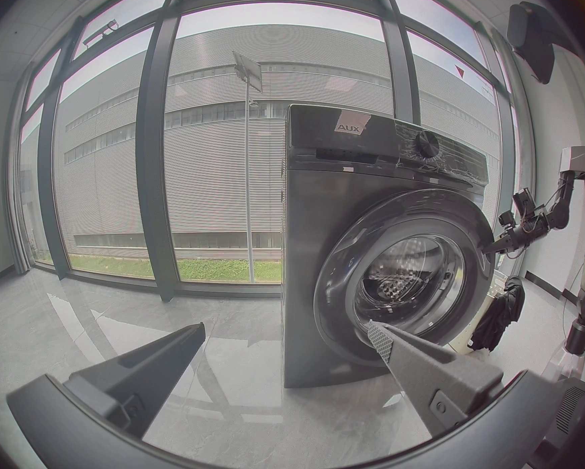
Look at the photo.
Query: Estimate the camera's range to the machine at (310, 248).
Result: Maybe 34.6cm.
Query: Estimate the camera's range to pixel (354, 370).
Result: Maybe 49.2cm.
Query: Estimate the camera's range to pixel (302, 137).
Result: Maybe 27.8cm.
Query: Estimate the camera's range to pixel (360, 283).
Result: Maybe 37.6cm.
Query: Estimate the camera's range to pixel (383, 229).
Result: Maybe 32.0cm.
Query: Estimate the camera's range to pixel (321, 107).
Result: Maybe 27.4cm.
